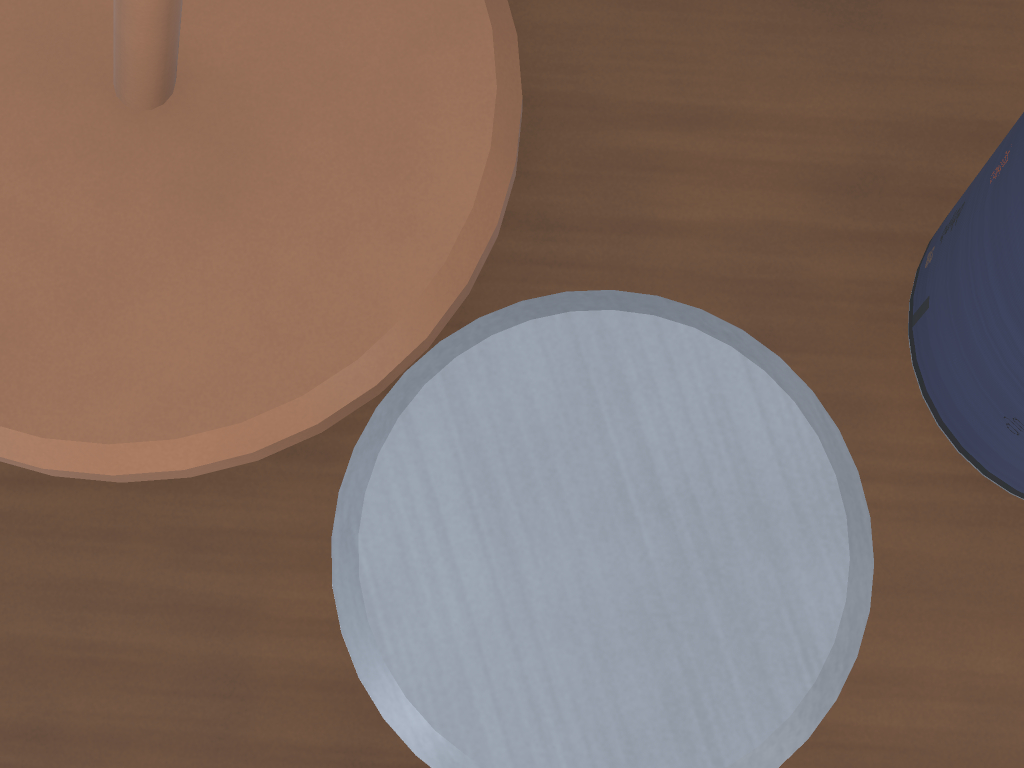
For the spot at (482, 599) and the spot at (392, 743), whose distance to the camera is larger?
The spot at (392, 743)
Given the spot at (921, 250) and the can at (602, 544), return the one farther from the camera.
The spot at (921, 250)
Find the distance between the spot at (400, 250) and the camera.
350mm
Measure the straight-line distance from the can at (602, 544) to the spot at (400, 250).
120mm
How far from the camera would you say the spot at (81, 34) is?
360mm
